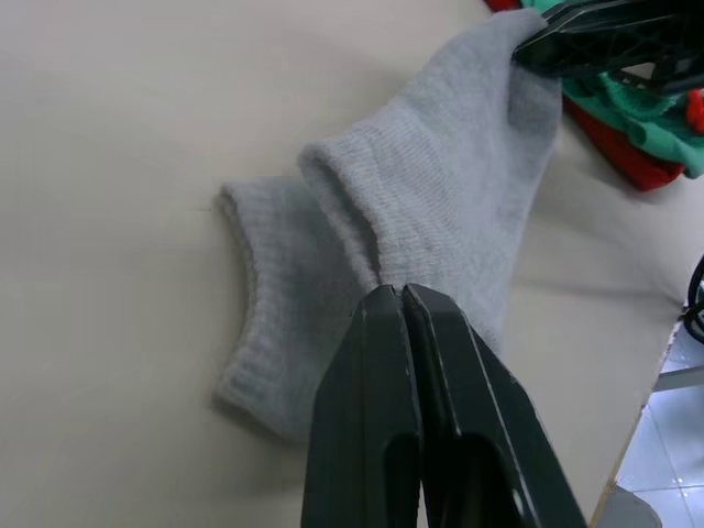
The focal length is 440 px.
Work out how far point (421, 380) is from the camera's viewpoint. Close to 6.7 cm.
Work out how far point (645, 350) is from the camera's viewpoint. Close to 21.7 cm.
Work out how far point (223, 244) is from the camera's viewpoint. Close to 12.3 cm.
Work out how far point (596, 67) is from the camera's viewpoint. Close to 19.5 cm.
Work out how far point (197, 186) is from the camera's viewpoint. Close to 12.7 cm.
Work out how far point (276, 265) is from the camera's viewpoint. Close to 12.1 cm.
